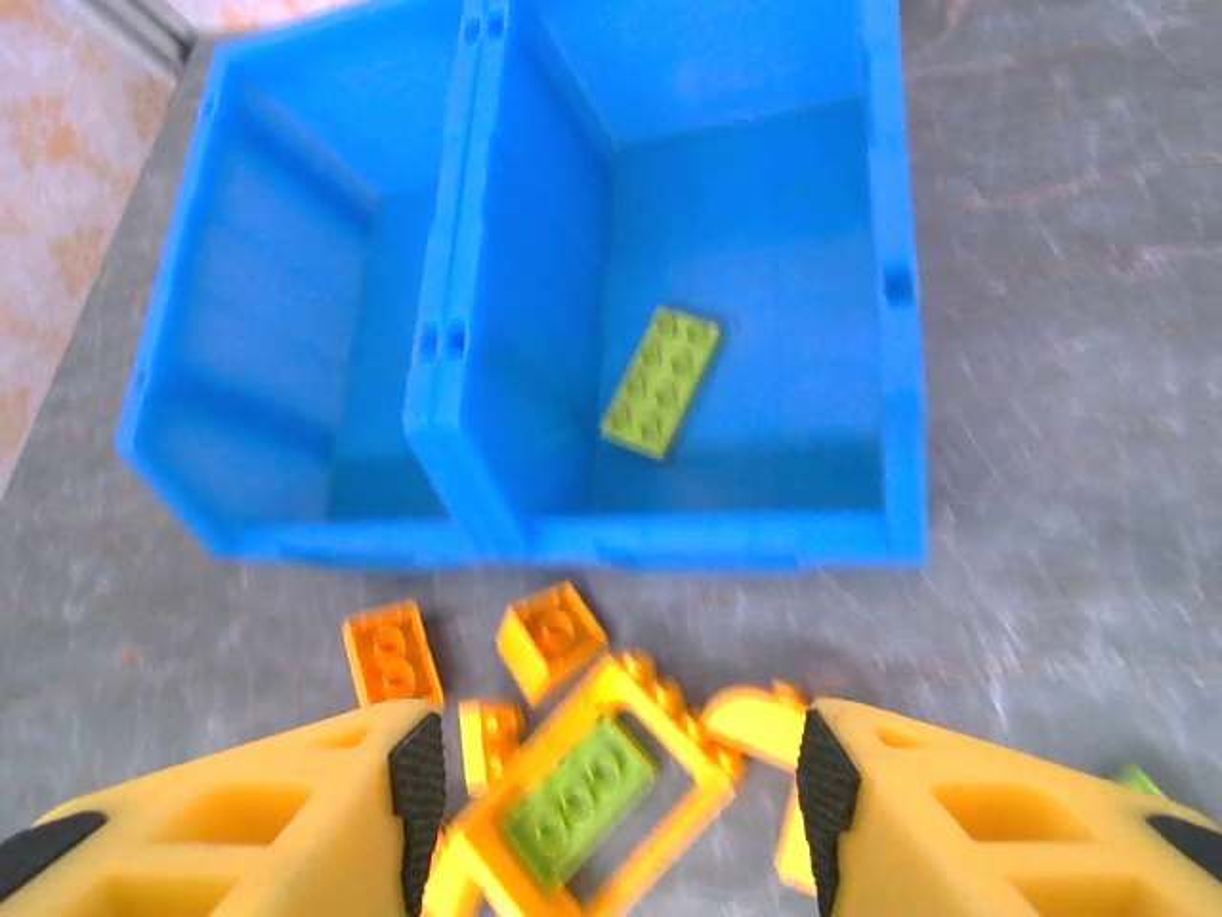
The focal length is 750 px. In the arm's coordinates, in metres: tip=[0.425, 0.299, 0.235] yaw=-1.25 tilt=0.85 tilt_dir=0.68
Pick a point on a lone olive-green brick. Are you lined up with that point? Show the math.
Lone olive-green brick: at (663, 383)
Spot straight below the gripper: (827, 713)
Gap right in the picture: about -0.057 m
Gap up in the picture: about 0.138 m
Picture right, in the arm's axes = (cos(yaw), sin(yaw)) = (cos(-1.25), sin(-1.25)) = (0.315, -0.949)
Picture up, in the arm's axes = (-sin(yaw), cos(yaw)) = (0.949, 0.315)
Move = gap right * picture right + gap up * picture up = -0.057 * (0.315, -0.949) + 0.138 * (0.949, 0.315) = (0.113, 0.098) m
Goal = tip + move = (0.425, 0.299) + (0.113, 0.098) = (0.538, 0.397) m
Distance to move = sqrt(0.113^2 + 0.098^2) = 0.150 m
Lined up (within 0.02 m)? 0.150 >= 0.02, so no
